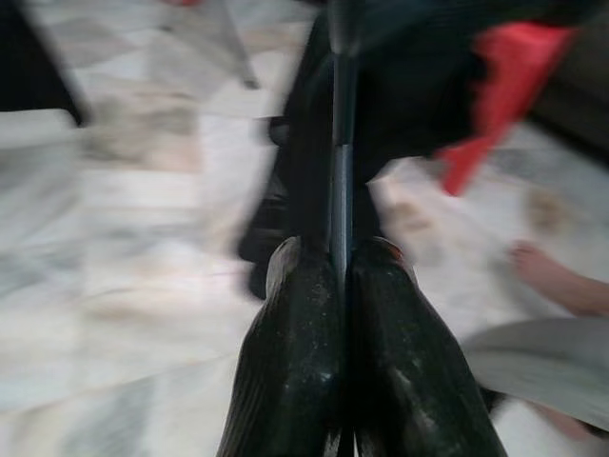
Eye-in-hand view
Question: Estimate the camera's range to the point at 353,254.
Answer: around 7.9 cm

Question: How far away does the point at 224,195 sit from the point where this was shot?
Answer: around 95.9 cm

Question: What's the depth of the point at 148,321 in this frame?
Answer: around 82.1 cm

